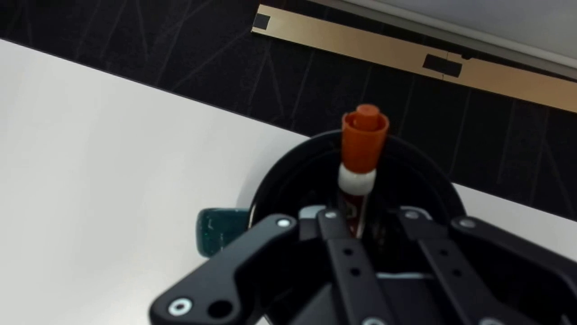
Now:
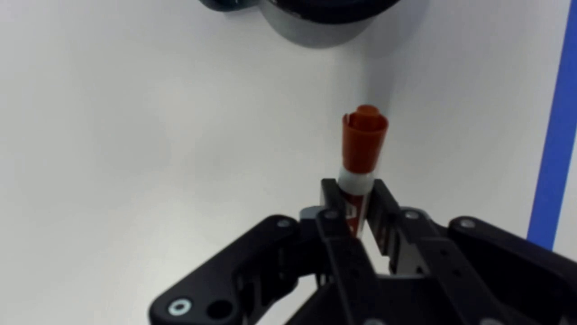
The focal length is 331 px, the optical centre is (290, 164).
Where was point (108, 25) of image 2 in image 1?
[107, 223]
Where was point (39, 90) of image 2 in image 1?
[8, 273]
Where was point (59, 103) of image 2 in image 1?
[23, 291]
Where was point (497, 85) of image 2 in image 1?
out of view
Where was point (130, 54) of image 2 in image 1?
[118, 256]
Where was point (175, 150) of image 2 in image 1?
out of view
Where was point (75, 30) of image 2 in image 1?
[72, 221]
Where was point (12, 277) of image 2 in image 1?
out of view
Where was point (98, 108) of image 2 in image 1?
[61, 306]
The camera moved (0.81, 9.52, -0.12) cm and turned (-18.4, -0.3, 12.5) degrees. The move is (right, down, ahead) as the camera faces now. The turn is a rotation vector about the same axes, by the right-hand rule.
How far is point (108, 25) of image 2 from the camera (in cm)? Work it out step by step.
In image 1: (107, 223)
Lens distortion: small
Corrected for the turn = (107, 223) rotated by (18.4, 0.3, -12.5) degrees = (119, 154)
Parallax in y = 154 - 25 = 129 px
Pixels from centre = 154 - 164 = -10 px
Depth = (focal length × move down - pixels from centre × move ahead) / parallax = (331 × 9.52 - (-10) × (-0.12)) / 129 = (3151.12 - 1.2) / 129 = 3149.92 / 129 = 24.4 cm
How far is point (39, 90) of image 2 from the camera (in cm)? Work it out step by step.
In image 1: (8, 273)
Lens distortion: small
Corrected for the turn = (8, 273) rotated by (18.4, 0.3, -12.5) degrees = (49, 216)
Parallax in y = 216 - 90 = 126 px
Pixels from centre = 216 - 164 = 52 px
Depth = (focal length × move down - pixels from centre × move ahead) / parallax = (331 × 9.52 - 52 × (-0.12)) / 126 = (3151.12 - (-6.24)) / 126 = 3157.36 / 126 = 25.1 cm
